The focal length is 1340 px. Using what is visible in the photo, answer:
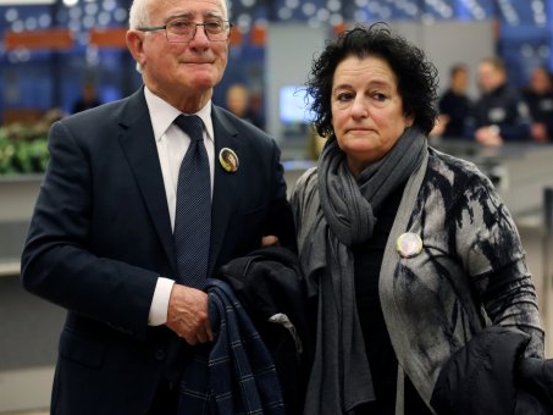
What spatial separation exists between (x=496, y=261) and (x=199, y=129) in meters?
0.72

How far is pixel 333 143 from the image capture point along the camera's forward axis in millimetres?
3037

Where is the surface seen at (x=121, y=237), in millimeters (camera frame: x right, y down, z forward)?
(-329, 64, 2862)

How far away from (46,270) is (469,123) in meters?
10.1

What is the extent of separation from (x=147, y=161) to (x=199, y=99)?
0.19 meters

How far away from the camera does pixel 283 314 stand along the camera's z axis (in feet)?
9.32

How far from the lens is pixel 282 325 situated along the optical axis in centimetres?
286

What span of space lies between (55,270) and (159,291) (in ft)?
0.71

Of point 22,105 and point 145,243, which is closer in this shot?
point 145,243

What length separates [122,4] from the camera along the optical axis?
79.6ft

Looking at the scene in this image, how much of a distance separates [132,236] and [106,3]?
2190 centimetres

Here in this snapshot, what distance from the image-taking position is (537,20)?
2415 centimetres

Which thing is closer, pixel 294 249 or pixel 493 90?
pixel 294 249

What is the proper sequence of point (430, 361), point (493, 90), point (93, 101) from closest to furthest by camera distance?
point (430, 361), point (493, 90), point (93, 101)

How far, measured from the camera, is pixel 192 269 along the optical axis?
290 cm

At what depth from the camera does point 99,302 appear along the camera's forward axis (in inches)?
109

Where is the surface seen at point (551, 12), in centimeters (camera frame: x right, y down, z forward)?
(500, -355, 2436)

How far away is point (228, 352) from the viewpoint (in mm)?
2810

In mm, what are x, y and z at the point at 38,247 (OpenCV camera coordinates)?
(-497, 83, 2816)

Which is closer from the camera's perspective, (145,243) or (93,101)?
(145,243)

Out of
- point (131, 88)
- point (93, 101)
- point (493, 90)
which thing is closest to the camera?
point (493, 90)

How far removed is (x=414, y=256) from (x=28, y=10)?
2186cm

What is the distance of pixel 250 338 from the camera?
9.32 feet
